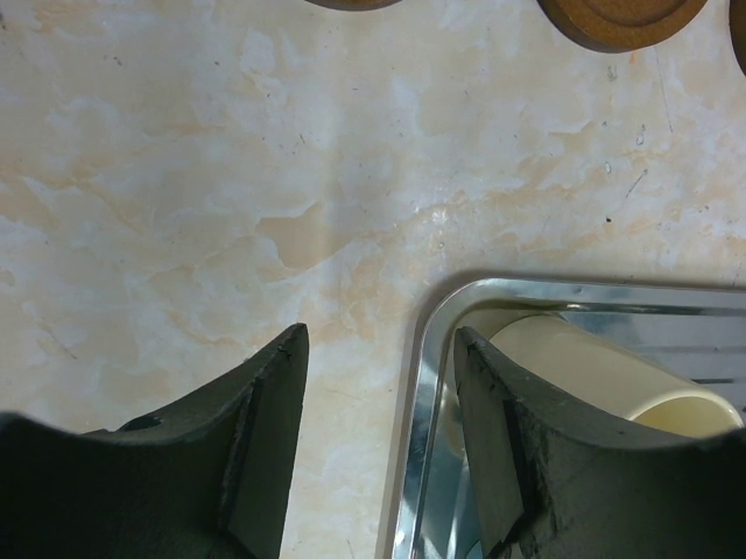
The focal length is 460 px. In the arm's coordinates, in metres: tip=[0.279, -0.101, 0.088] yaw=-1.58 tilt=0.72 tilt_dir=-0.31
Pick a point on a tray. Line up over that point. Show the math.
Tray: at (690, 331)
Spot straight below the gripper: (344, 290)
Offset right in the picture ≈ 0.222 m
Offset up in the picture ≈ -0.041 m
Picture right, in the arm's axes = (cos(yaw), sin(yaw)) = (cos(-1.58), sin(-1.58)) = (-0.009, -1.000)
Picture up, in the arm's axes = (-sin(yaw), cos(yaw)) = (1.000, -0.009)
Move = offset right · picture right + offset up · picture up = 0.222 · (-0.009, -1.000) + (-0.041) · (1.000, -0.009) = (-0.043, -0.222) m
Goal = tip + move = (0.279, -0.101) + (-0.043, -0.222) = (0.236, -0.323) m
Length of the move = √((-0.043)² + (-0.222)²) = 0.226 m
Lined up before moving (within 0.02 m)? 0.226 ≥ 0.02, so no
